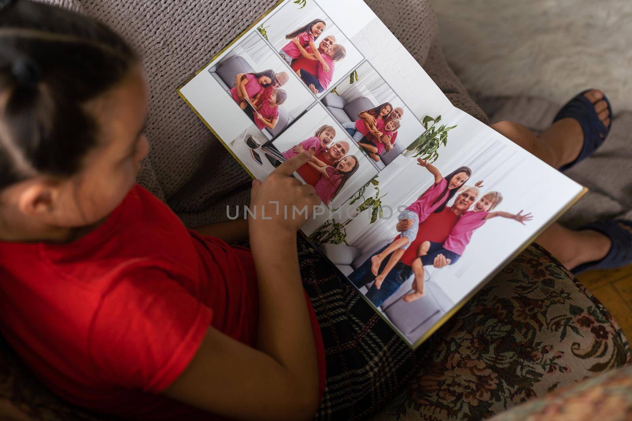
how far away is the blue sandal @ (586, 123) from the camera in this shot
a) 0.41 meters b) 1.20 meters c) 2.05 meters d) 0.70 meters

b

